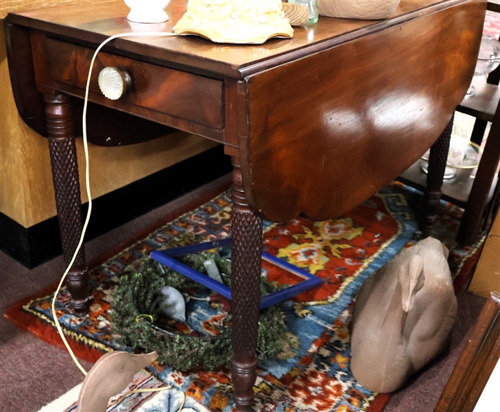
(1) The wooden leg foot at pixel (245,291) and the green wreath: which is the larger item?
Solution: the wooden leg foot
(2) Is the breadth of the wooden leg foot at pixel (245,291) smaller than 0.08 m? Answer yes or no.
Solution: yes
